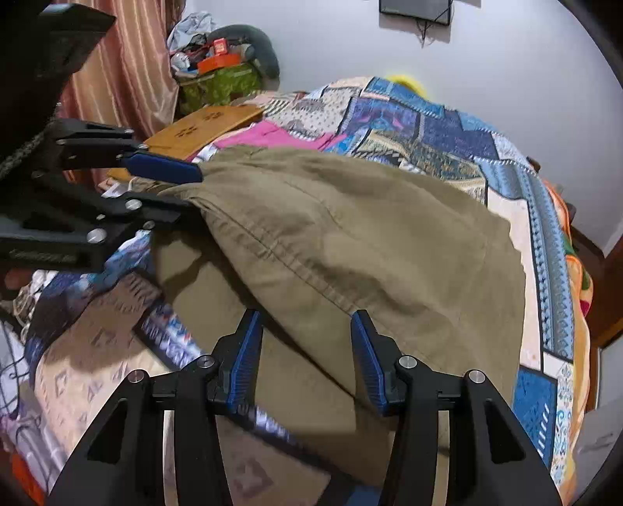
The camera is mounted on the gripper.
pixel [431, 296] camera range: 142 mm
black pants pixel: black pants not found
pants position in the image: [350, 241]
lens-to-pixel [274, 335] distance: 121 mm
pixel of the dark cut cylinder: not found
